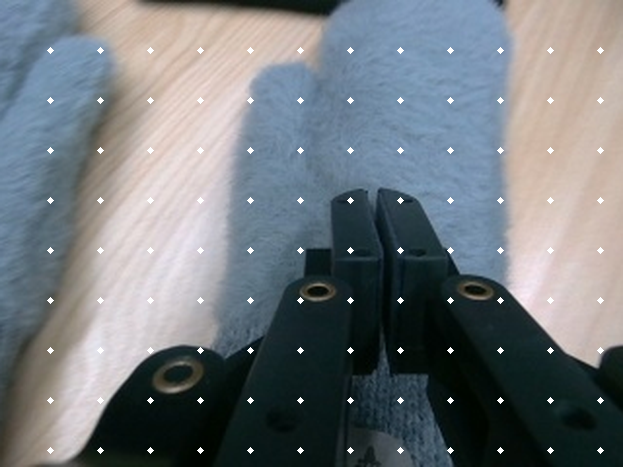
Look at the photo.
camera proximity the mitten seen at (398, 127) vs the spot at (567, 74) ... mitten seen at (398, 127)
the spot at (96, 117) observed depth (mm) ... 162
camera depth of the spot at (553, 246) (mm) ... 160
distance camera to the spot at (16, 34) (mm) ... 166
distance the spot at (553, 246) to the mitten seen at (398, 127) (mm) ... 78
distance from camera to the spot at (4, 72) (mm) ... 159
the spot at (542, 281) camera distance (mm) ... 154
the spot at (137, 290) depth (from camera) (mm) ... 152
